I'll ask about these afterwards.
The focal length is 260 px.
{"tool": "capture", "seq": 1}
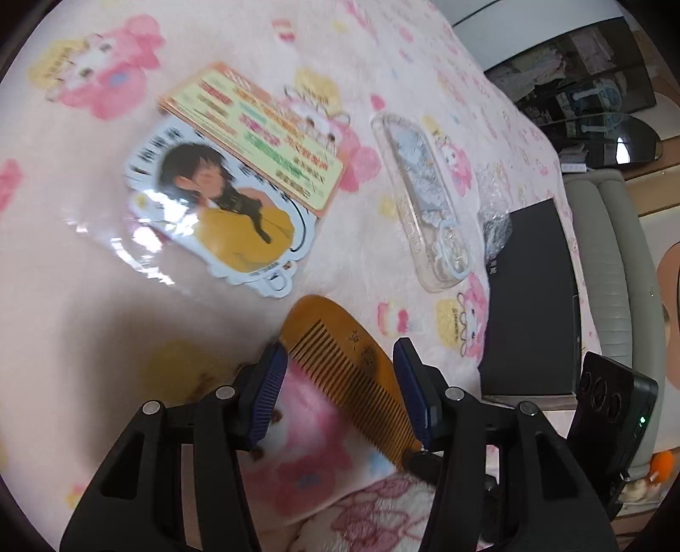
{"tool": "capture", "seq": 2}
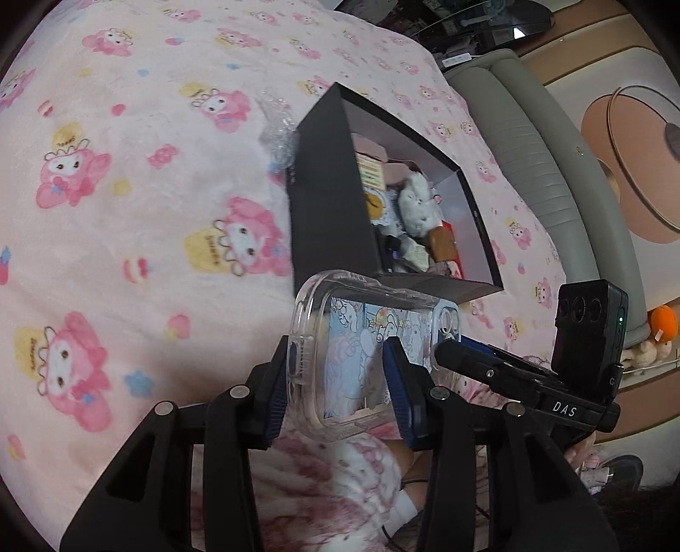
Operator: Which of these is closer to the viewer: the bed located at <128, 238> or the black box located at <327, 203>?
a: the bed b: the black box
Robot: a
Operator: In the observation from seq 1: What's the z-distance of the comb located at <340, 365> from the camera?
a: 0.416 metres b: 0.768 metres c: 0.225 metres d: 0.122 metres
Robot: d
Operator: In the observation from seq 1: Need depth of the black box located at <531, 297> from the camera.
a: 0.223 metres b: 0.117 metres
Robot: a
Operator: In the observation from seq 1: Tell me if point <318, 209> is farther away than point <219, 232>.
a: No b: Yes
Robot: b
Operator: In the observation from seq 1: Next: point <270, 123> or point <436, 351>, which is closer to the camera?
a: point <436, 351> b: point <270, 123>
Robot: b
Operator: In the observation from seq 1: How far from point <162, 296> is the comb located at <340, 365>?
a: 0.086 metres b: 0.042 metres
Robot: a
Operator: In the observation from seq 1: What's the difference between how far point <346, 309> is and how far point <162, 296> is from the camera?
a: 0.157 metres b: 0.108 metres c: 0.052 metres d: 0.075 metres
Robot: c
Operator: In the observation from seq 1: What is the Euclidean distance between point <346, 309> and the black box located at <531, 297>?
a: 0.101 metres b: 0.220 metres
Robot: b
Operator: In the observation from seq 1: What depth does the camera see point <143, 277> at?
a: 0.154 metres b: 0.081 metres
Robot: b
